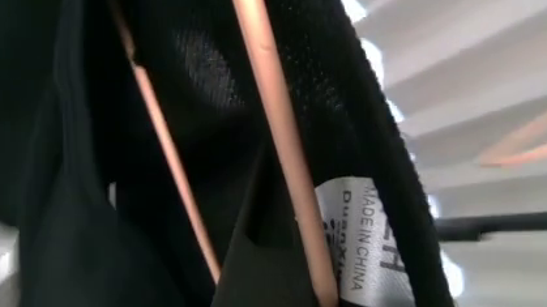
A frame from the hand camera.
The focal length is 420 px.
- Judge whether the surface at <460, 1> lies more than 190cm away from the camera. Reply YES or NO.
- NO
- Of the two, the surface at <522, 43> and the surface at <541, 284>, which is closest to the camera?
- The surface at <522, 43> is the nearer one.
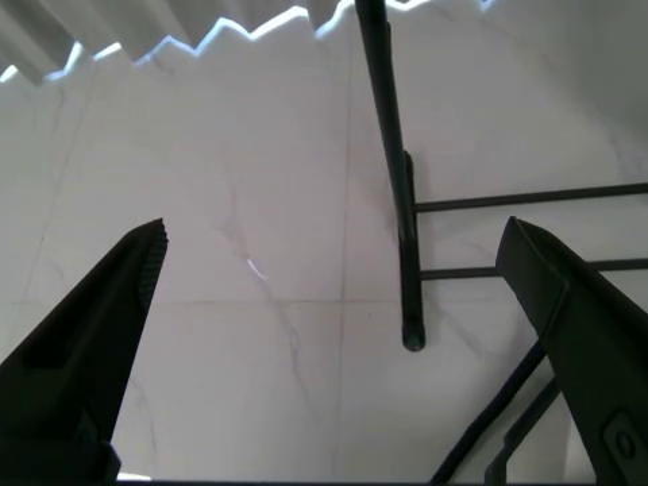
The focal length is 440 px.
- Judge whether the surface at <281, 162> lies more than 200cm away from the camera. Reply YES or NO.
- NO
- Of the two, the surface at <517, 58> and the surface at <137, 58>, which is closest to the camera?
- The surface at <517, 58> is the nearer one.
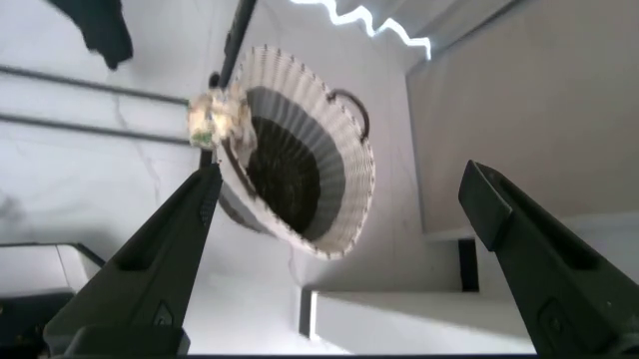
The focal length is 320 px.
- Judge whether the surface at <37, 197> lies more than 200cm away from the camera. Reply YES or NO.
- NO
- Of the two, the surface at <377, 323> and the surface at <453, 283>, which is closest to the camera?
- The surface at <377, 323> is the nearer one.
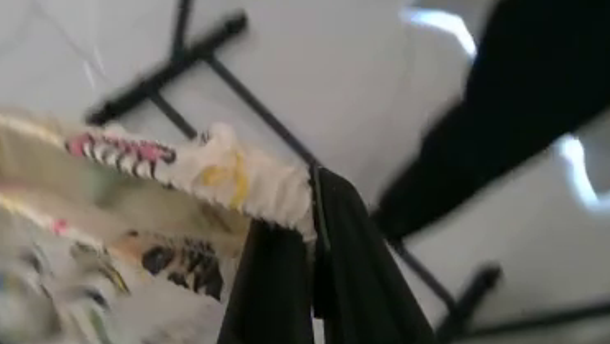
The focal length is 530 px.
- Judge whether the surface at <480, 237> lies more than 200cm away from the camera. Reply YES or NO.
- NO
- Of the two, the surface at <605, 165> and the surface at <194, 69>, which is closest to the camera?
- The surface at <194, 69> is the nearer one.
